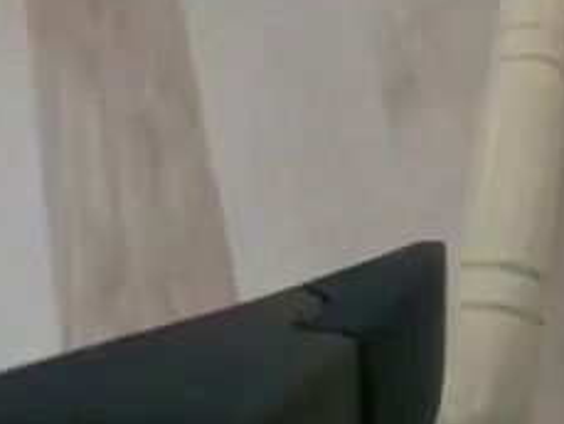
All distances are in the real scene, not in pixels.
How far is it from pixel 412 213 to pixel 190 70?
0.073 metres

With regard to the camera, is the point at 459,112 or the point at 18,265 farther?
the point at 18,265

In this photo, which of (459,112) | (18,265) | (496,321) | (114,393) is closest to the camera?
(114,393)

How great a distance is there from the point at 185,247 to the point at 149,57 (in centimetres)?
5.4

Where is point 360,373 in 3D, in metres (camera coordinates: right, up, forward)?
(0.006, -0.012, 0.062)

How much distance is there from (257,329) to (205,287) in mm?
120

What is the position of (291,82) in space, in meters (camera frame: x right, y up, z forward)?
(0.003, 0.030, 0.191)

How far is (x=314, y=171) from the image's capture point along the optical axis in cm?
18.1

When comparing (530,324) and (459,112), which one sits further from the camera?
(459,112)

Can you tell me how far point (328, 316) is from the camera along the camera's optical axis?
7.1cm

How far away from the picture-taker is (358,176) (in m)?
0.176

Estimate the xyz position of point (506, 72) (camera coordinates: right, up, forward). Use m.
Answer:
(0.045, 0.028, 0.154)

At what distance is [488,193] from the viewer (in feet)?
0.489

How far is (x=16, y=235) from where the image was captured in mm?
217

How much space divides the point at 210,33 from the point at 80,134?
42 mm

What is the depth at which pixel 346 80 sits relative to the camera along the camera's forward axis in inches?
7.25

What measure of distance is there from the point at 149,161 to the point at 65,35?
0.051 m

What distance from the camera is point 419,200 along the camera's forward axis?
0.167 meters

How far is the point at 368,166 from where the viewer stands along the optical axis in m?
0.175

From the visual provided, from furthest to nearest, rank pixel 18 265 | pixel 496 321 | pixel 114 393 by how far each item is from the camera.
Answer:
1. pixel 18 265
2. pixel 496 321
3. pixel 114 393

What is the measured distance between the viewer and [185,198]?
196mm

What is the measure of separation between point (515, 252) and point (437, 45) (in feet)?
0.183

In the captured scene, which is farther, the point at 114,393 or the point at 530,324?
the point at 530,324
